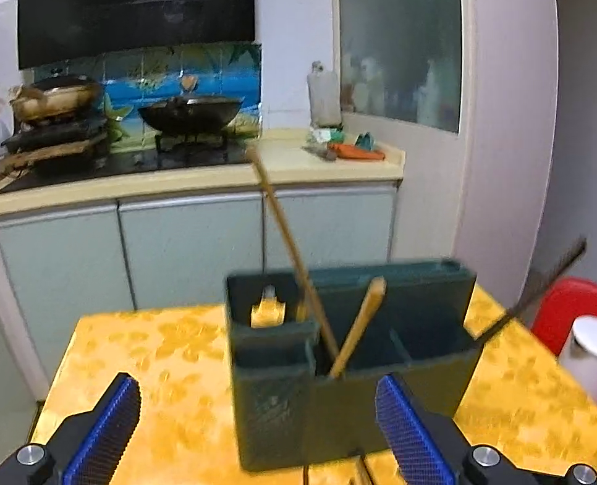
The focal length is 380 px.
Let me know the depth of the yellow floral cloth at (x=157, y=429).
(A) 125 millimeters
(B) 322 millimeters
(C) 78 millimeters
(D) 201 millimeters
B
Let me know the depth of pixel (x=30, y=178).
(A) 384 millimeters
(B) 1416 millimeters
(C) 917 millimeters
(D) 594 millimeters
C
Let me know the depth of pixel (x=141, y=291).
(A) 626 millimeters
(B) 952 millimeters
B
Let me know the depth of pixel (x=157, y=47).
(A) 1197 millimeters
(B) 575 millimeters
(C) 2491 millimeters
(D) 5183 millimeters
A
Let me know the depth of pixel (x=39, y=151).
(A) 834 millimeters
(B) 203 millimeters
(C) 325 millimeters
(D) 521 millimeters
A
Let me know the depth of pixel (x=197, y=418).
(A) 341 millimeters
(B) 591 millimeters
A
